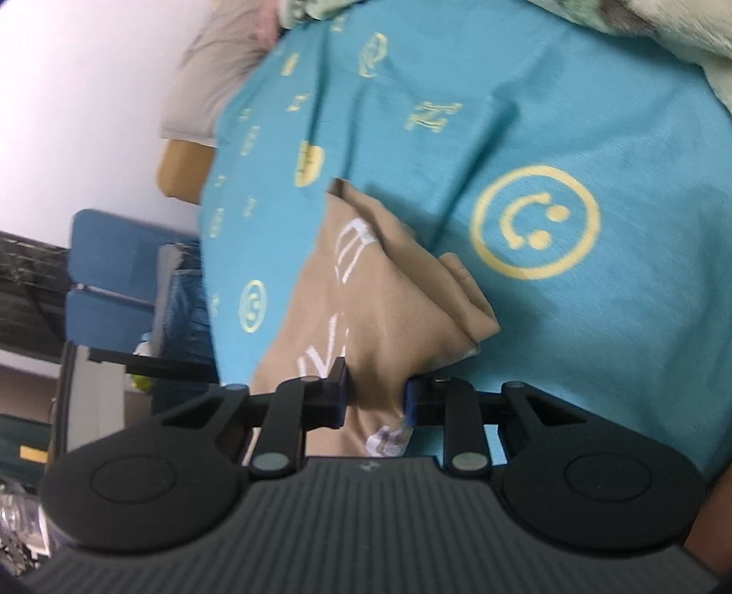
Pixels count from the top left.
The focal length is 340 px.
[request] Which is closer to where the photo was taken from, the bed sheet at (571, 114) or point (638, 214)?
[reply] point (638, 214)
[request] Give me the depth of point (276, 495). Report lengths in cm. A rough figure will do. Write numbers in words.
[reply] five centimetres
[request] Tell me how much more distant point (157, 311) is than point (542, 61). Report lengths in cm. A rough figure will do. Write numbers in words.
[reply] ninety-nine centimetres
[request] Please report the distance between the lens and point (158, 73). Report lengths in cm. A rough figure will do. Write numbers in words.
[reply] eighty-five centimetres
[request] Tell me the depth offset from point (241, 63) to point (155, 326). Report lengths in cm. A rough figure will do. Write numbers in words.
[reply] thirty-six centimetres
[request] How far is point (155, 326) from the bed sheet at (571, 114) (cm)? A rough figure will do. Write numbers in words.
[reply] one hundred forty-three centimetres
